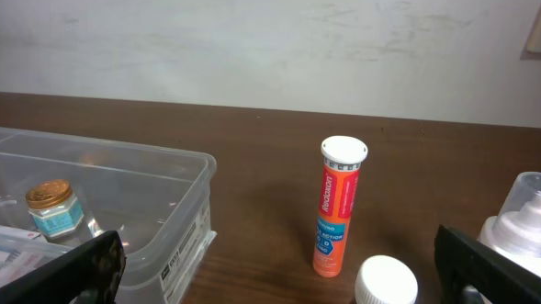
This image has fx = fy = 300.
### Tell me the sideways offset of the white cap at [385, 280] relative to the end effector. (in mm)
60 mm to the right

### How far do I shift left or right to line up with the white bottle at [522, 231], in mm?
156 mm to the right

### What is the Euclidean distance from the gripper fingertips to the container at [344, 151], in mm?
140 mm

### What's the along-axis gap between the gripper tips and the white bottle at [522, 231], in mm?
70 mm

### How far is it, along the gripper's heading, from the fingertips to the white cap at [385, 280], in mm?
36 mm

